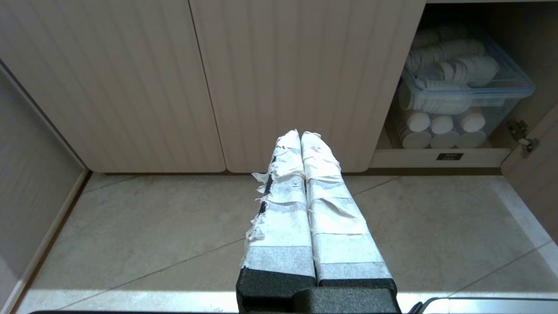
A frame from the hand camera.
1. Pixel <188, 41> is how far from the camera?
About 58.0 centimetres
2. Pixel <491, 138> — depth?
About 90.2 centimetres
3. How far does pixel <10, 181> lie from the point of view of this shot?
About 69.2 centimetres
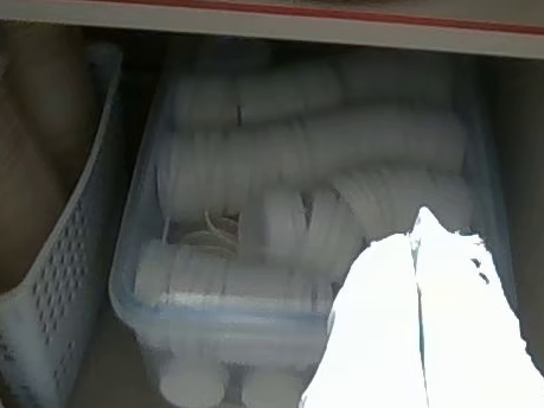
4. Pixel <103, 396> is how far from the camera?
About 74.6 centimetres
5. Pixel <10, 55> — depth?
About 64.0 centimetres
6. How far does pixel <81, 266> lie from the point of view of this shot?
About 72.7 centimetres
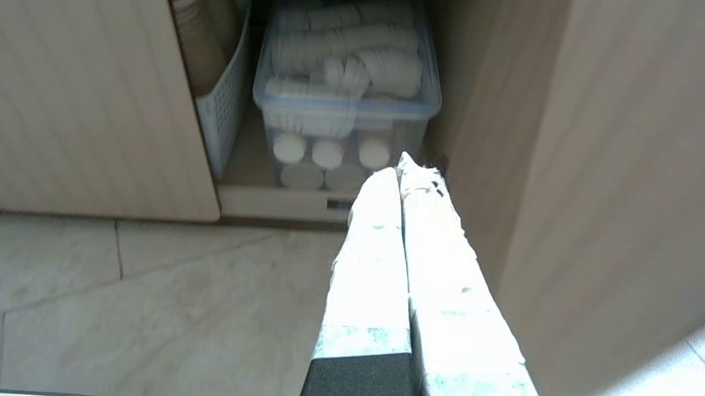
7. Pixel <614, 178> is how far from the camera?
About 34.6 centimetres
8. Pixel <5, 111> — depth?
About 66.7 centimetres
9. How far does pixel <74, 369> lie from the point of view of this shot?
About 71.5 centimetres
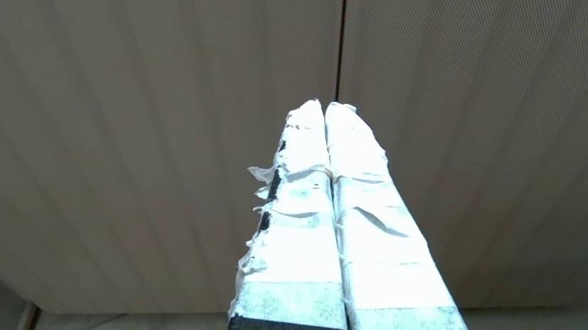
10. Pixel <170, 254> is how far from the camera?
About 56.6 centimetres
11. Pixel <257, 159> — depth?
About 42.0 centimetres
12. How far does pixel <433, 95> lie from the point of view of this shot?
About 36.1 centimetres
